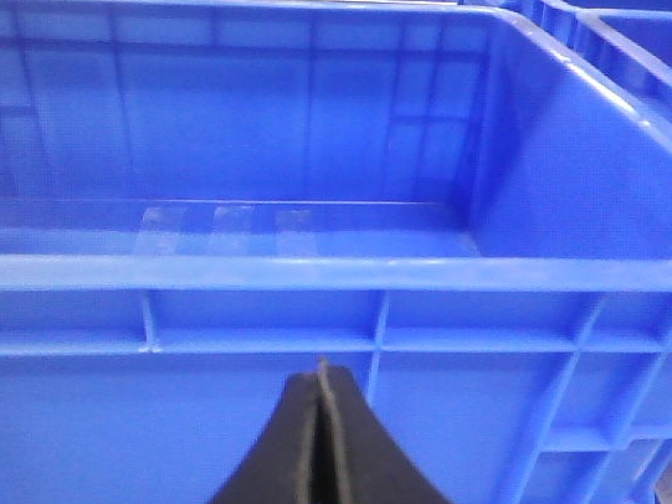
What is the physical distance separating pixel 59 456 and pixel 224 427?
5.9cm

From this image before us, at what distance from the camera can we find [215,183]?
475 mm

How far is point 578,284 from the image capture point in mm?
175

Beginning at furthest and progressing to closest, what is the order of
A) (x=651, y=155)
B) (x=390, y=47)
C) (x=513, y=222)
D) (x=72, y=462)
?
(x=390, y=47) > (x=513, y=222) > (x=651, y=155) > (x=72, y=462)

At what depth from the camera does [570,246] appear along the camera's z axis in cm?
33.0

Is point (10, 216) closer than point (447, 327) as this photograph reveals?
No

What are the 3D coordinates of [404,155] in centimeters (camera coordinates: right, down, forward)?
(5.3, -7.5, 47.5)

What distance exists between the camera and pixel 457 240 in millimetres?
464

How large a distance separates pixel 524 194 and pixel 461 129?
10.2 centimetres

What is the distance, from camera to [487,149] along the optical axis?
1.443 feet

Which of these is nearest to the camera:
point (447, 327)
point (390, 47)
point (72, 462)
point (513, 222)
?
point (447, 327)

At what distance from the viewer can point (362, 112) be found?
452mm

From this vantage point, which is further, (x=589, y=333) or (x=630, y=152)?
(x=630, y=152)

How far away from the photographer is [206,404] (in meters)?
0.201

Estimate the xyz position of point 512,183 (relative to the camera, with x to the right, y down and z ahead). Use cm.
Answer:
(11.4, -4.5, 39.9)

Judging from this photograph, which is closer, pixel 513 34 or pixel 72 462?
pixel 72 462

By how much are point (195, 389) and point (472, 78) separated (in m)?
0.334

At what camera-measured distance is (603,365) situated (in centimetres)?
20.4

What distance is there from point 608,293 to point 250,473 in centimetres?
13.8

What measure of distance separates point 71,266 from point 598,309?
0.151 meters

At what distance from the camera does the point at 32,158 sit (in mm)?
452

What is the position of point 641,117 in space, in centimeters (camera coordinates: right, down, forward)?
(13.7, -6.0, 28.0)

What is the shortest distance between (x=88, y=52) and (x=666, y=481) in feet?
1.381
